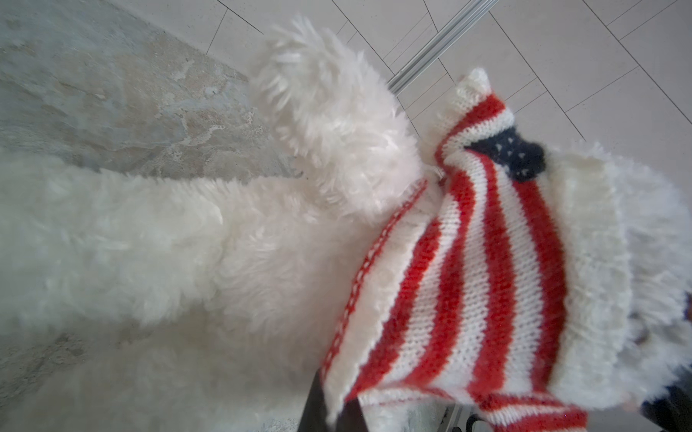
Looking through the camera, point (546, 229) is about 3.4 inches away.
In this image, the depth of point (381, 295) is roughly 3.2 inches.
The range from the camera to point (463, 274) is 3.4 inches.
